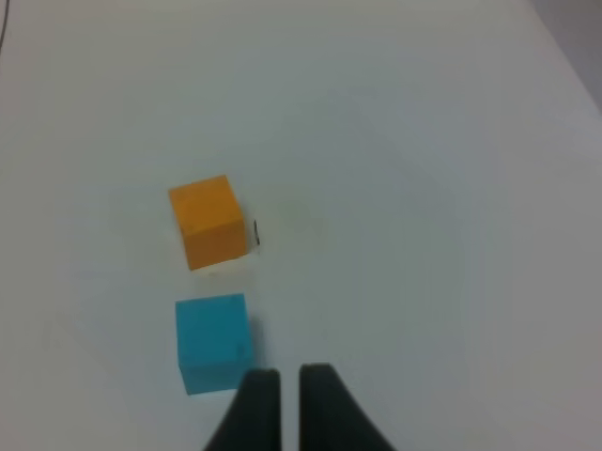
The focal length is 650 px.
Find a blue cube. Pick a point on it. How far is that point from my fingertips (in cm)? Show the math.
Where the fingertips would meet: pixel (275, 398), depth ≈ 12.0 cm
Blue cube: pixel (214, 341), depth ≈ 35.2 cm
Forward = object depth - fingertip depth = 35.2 - 12.0 = 23.2 cm
Right of the fingertips ≈ -2.8 cm
Down from the fingertips ≈ 2.7 cm
Distance = √(forward² + right² + down²) = √(23.2² + (-2.8)² + 2.7²) = 23.5 cm
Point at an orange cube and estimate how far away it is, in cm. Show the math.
Location: (207, 221)
Edges: (199, 180), (222, 260)
Size in pixels = √((222 - 199)² + (260 - 180)²) = 83 px
Physical size ≈ 5.4 cm
Depth = focal length × physical size / size in pixels = 650 × 5.4 / 83 = 42.3 cm
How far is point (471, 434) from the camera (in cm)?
35.5
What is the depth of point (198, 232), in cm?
39.6
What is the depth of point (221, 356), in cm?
34.7
